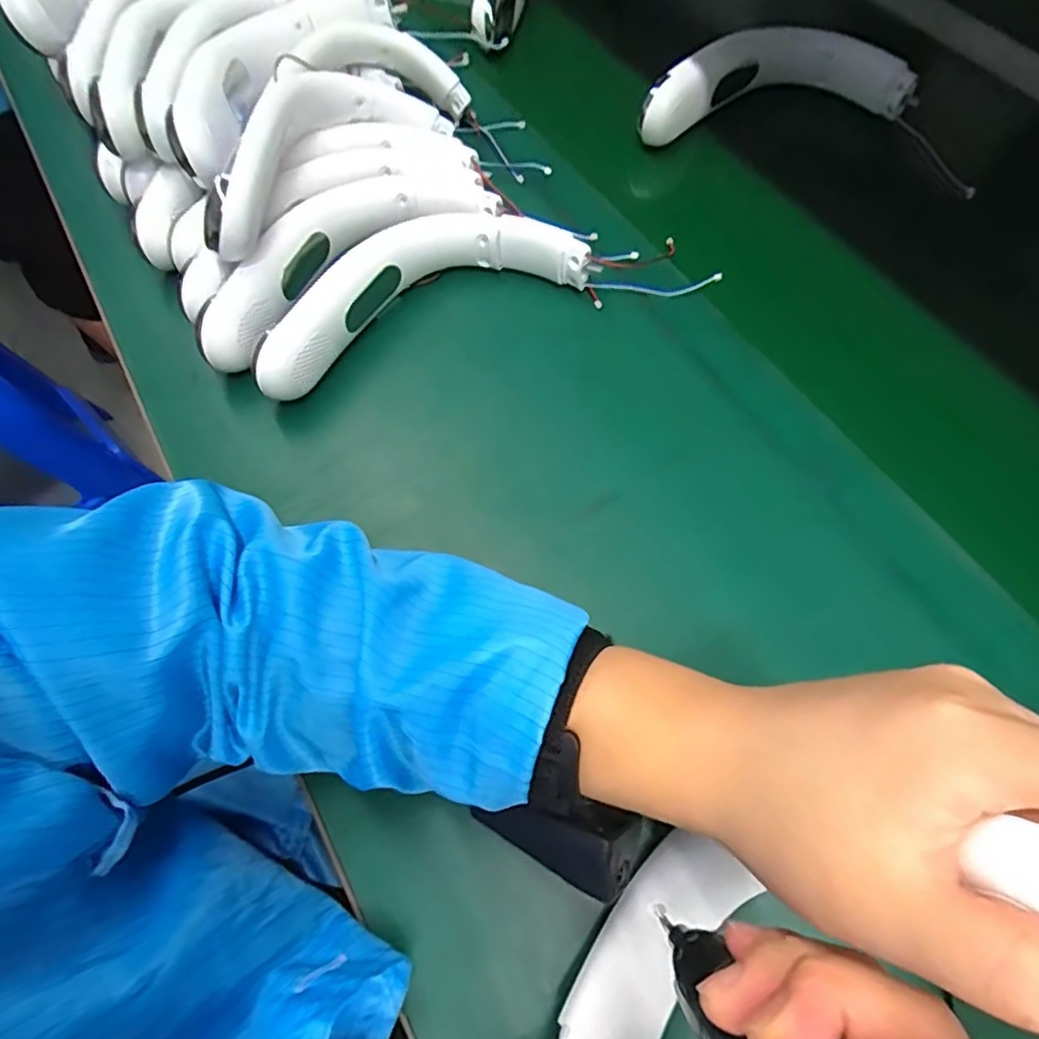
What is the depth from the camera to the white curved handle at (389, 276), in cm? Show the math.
Opposite edges: (254, 370), (586, 243)
True span across the view ≈ 25.2 cm
Span in the image = √((586 − 254)² + (370 − 243)²) = 355 px
Focal length ≈ 600 px
Depth = focal length × true span / span in the image = 600 × 25.2 / 355 = 42.6 cm
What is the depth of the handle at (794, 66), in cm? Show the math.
Opposite edges: (641, 106), (916, 76)
True span across the view ≈ 24.3 cm
Span in the image = √((916 − 641)² + (106 − 76)²) = 277 px
Depth = focal length × true span / span in the image = 600 × 24.3 / 277 = 52.6 cm
